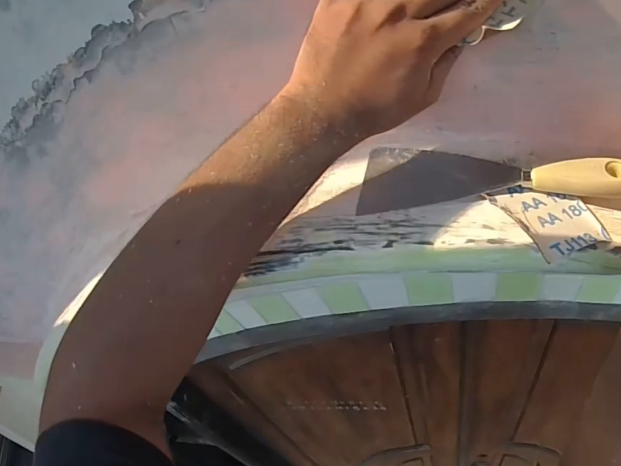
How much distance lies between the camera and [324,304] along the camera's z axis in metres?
0.518

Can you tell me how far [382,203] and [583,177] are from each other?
0.481ft

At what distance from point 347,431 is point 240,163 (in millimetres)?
1086

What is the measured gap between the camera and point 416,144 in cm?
34.4

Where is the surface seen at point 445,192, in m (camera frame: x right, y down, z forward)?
(0.096, -0.031, 0.304)

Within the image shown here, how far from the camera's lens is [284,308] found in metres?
0.540

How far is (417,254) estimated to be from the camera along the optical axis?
29.1 cm

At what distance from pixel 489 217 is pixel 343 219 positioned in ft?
0.344

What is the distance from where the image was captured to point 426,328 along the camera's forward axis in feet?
2.347

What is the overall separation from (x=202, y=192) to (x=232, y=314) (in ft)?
1.136

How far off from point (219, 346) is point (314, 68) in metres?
0.485

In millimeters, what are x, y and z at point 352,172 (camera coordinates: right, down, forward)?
(32, -48, 348)

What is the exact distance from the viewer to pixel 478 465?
1.301m

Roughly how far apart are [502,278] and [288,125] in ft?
0.988

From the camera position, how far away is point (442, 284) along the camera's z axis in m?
0.462

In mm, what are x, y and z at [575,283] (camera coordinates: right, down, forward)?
(293, 50, 420)

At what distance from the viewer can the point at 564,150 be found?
12.29 inches

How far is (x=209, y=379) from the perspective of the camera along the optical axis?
101.9 cm
